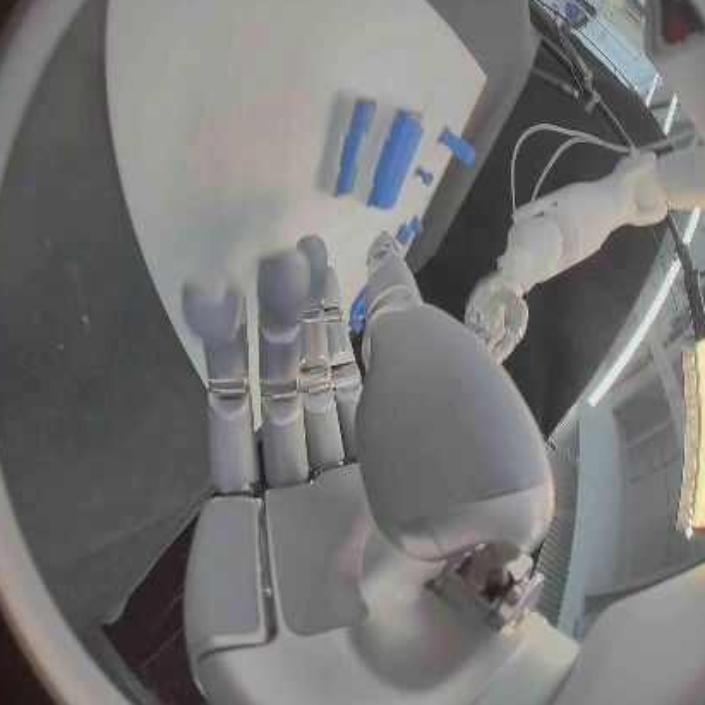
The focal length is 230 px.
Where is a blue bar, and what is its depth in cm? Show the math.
Pixel: (405, 134)
Edges: (377, 206), (412, 117)
Apparent size = √((412 - 377)² + (206 - 117)²) = 96 px
Physical size ≈ 6.2 cm
Depth = focal length · physical size / apparent size = 230 · 6.2 / 96 = 14.9 cm
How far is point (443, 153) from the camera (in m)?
0.283
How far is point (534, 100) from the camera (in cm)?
47.2
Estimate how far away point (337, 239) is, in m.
0.204
